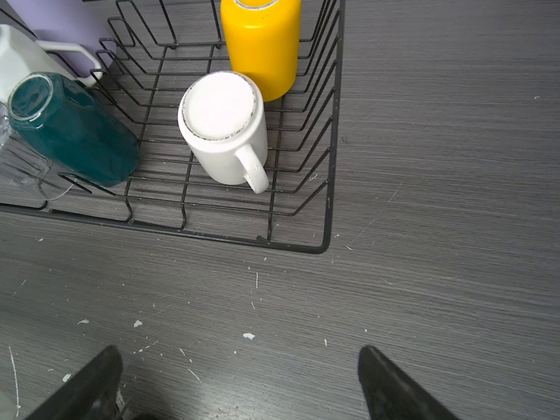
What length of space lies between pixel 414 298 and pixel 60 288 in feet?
1.40

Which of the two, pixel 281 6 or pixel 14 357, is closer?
pixel 281 6

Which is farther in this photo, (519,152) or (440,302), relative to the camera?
(519,152)

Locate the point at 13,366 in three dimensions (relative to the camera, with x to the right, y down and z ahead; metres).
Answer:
(-0.337, 0.186, 0.262)

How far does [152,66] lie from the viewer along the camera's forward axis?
0.37m

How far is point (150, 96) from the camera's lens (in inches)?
13.62

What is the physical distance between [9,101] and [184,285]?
23.8cm

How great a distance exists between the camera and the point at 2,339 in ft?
0.89

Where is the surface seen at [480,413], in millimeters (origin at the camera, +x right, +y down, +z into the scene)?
(178, 172, 250)

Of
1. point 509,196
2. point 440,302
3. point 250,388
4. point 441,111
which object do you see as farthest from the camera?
point 441,111

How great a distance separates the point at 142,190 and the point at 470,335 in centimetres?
39.7

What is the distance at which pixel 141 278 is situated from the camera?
288 millimetres

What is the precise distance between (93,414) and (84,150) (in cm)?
24.7

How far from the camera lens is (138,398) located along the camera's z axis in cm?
25.4

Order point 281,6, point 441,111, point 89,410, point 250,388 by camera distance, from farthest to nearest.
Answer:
1. point 441,111
2. point 250,388
3. point 281,6
4. point 89,410

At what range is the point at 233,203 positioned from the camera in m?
0.31

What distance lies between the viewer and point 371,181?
31.7 cm

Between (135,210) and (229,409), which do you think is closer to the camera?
(229,409)

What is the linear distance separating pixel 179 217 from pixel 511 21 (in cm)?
48.3

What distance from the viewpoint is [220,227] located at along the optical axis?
0.990 feet

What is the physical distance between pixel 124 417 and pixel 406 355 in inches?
10.59

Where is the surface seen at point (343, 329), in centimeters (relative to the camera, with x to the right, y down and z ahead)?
(6.5, 11.8, 27.2)

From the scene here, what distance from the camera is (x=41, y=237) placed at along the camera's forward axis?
0.30m
